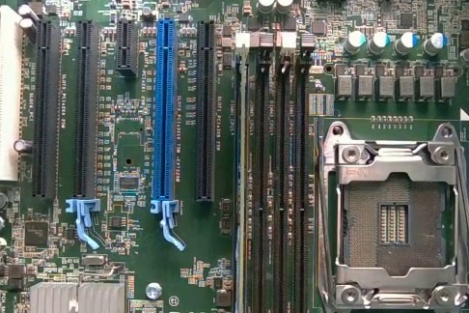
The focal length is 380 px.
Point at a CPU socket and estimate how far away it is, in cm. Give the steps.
Location: (396, 240)
Opposite edges: (395, 308), (396, 141)
Apparent size = sqrt((396 - 395)**2 + (308 - 141)**2) = 167 px
Real size ~ 8.4 cm
Depth = focal length * real size / apparent size = 380 * 8.4 / 167 = 19.1 cm
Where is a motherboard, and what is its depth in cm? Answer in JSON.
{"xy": [201, 143], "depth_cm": 19.0}
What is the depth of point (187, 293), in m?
0.20
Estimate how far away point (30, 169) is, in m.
0.20
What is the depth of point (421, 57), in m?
0.20
